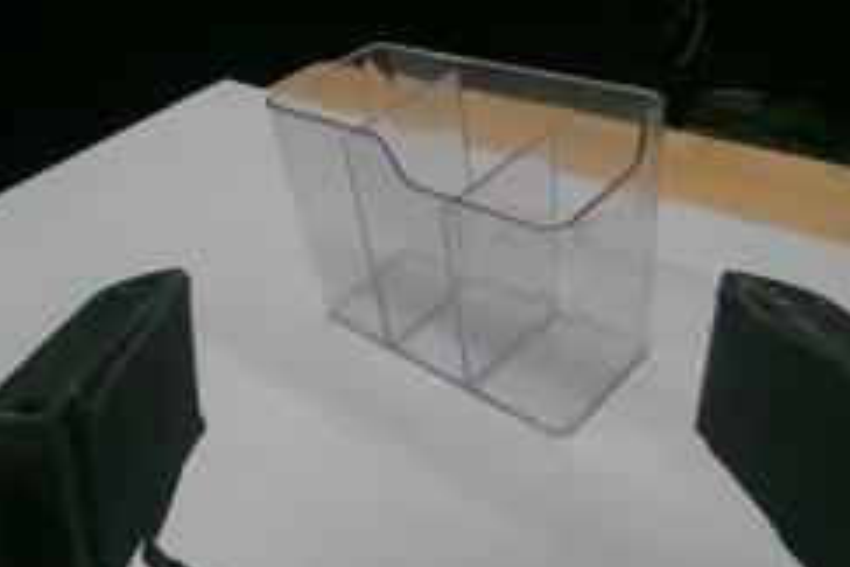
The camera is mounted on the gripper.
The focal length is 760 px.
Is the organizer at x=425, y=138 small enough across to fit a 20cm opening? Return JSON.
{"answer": true}
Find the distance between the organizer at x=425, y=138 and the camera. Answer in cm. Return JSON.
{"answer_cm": 27.6}
